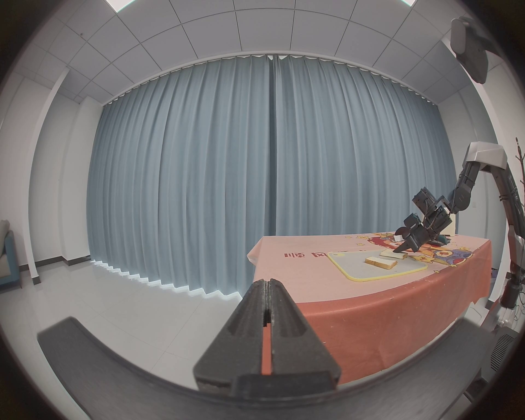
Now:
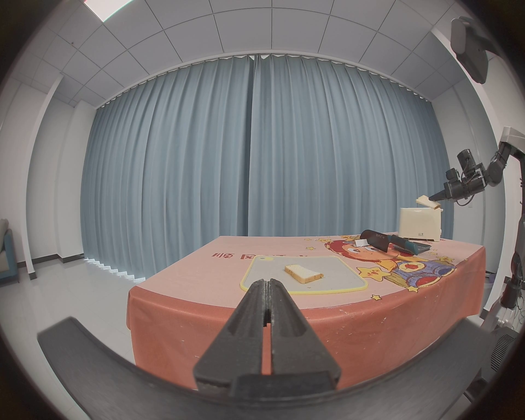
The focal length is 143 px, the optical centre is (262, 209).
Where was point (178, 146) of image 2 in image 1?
[199, 144]
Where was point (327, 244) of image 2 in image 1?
[370, 241]
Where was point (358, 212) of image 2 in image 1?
[376, 211]
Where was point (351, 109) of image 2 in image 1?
[367, 113]
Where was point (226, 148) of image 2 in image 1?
[251, 147]
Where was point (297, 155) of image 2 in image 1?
[321, 156]
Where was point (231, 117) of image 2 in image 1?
[254, 117]
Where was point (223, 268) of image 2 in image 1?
[312, 266]
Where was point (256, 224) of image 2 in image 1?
[283, 223]
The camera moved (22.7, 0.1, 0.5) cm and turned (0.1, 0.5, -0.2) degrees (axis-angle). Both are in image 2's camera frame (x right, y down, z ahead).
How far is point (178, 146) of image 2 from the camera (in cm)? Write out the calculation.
Same point in image 1: (199, 144)
Lens distortion: too large to triangulate
Estimated depth ~ 130.1 cm
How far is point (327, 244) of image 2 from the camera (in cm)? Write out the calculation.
Same point in image 1: (370, 241)
Lens distortion: too large to triangulate
Estimated depth ~ 56.0 cm
